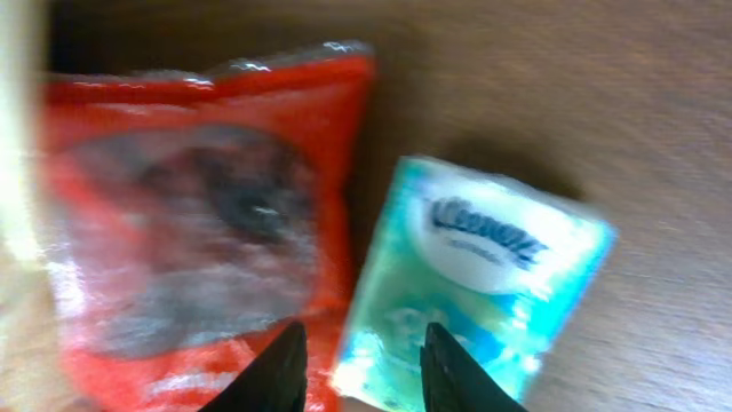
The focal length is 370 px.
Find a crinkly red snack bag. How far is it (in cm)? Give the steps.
Location: (196, 229)
Edges: (41, 226), (345, 226)
Apparent size = 345 − 41 = 304 px
Actual size ≈ 9.7 cm
Distance from the camera = focal length × actual size ÷ apparent size = 370 × 9.7 ÷ 304 = 11.8 cm
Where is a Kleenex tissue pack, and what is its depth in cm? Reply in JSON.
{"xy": [475, 285], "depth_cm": 9.0}
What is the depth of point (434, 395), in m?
0.08
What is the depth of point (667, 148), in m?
0.10
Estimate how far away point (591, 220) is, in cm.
8.4
